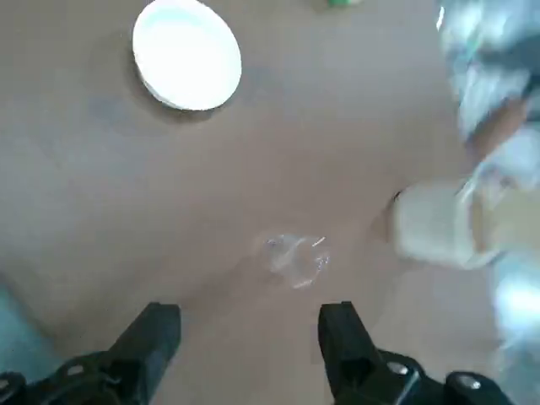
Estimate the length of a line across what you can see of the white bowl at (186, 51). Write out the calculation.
Physical size: about 11.8 cm
Edges: (134, 55), (240, 55)
Size in the image = 240 - 134 = 106 px
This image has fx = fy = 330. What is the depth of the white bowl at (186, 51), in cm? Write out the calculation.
Distance = focal length * physical size / size in the image = 330 * 11.8 / 106 = 36.7 cm
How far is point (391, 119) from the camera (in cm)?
55.5
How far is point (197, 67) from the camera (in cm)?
37.6
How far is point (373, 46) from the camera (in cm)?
53.8
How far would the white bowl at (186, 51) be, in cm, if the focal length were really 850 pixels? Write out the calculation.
Distance = focal length * physical size / size in the image = 850 * 11.8 / 106 = 94.6 cm
